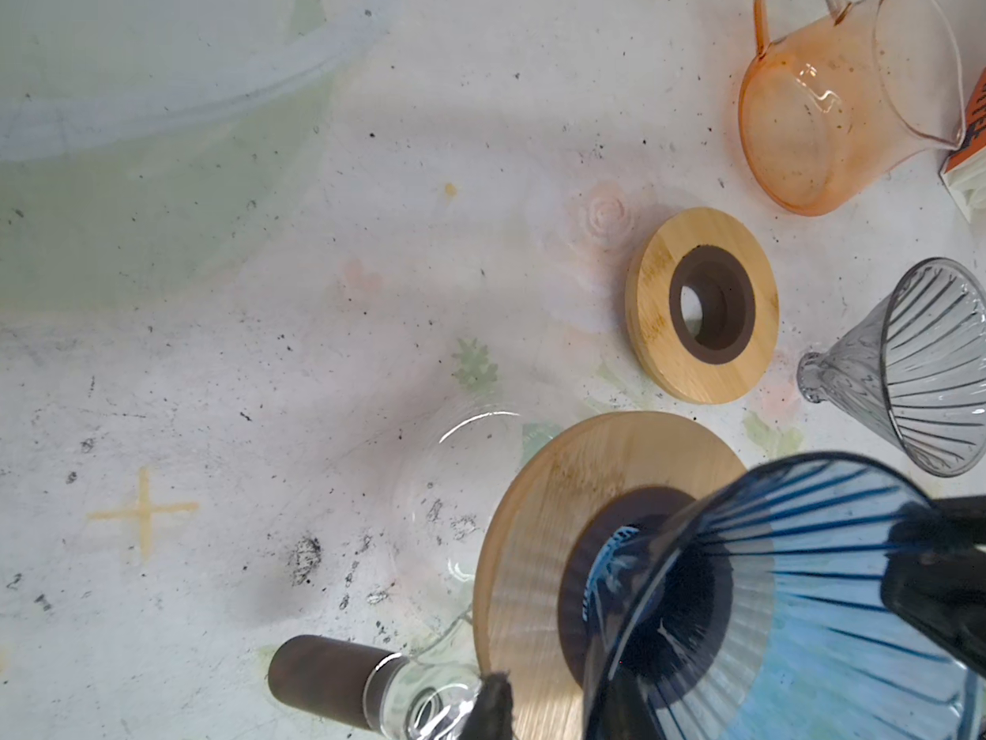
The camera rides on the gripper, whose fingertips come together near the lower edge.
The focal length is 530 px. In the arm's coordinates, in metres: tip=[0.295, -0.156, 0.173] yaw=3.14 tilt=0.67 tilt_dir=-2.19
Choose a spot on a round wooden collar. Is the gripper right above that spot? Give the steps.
Round wooden collar: at (533, 571)
Spot straight below the gripper: (484, 632)
Error right in the picture ≈ 0.013 m
Error up in the picture ≈ 0.012 m
Picture right, in the arm's axes = (cos(yaw), sin(yaw)) = (cos(3.14), sin(3.14)) = (-1.000, 0.002)
Picture up, in the arm's axes = (-sin(yaw), cos(yaw)) = (-0.002, -1.000)
Move = error right × picture right + error up × picture up = 0.013 × (-1.000, 0.002) + 0.012 × (-0.002, -1.000) = (-0.013, -0.012) m
New position = tip + move = (0.295, -0.156) + (-0.013, -0.012) = (0.282, -0.168) m
Distance to move = √((-0.013)² + (-0.012)²) = 0.018 m
Lined up (within 0.02 m)? 0.018 < 0.02, so yes
